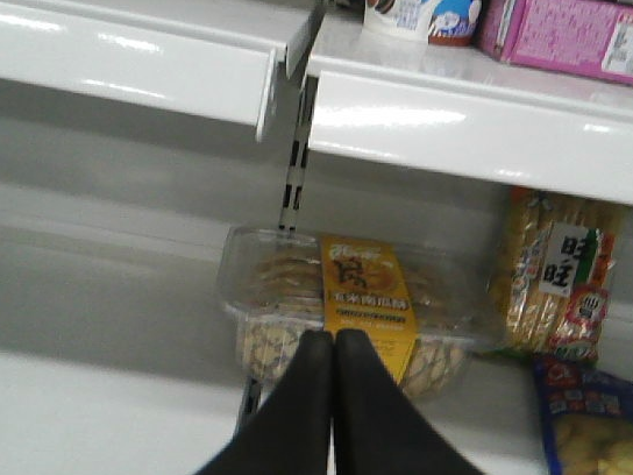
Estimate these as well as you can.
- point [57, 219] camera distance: 66.0 cm.
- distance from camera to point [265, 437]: 7.7 cm.
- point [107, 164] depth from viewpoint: 63.2 cm.
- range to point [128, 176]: 63.6 cm.
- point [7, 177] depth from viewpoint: 64.5 cm.
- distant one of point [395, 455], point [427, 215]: Point [427, 215].
